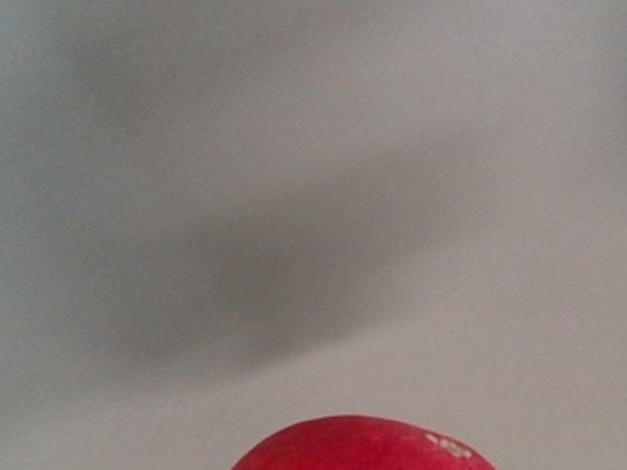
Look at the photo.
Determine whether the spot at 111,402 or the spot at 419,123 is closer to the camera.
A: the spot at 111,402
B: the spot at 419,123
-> B
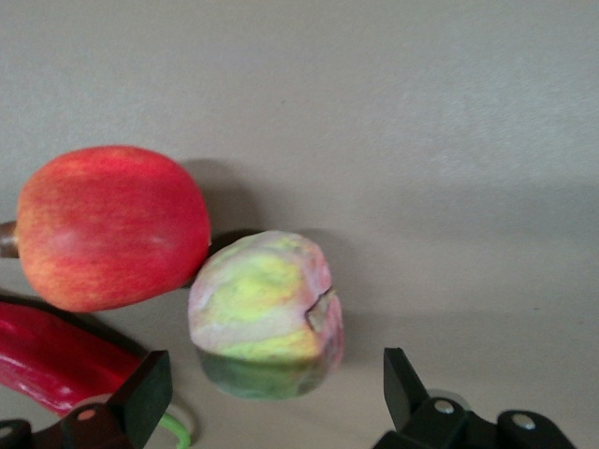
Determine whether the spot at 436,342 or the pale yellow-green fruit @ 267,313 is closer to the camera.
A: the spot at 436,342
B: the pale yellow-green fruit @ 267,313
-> B
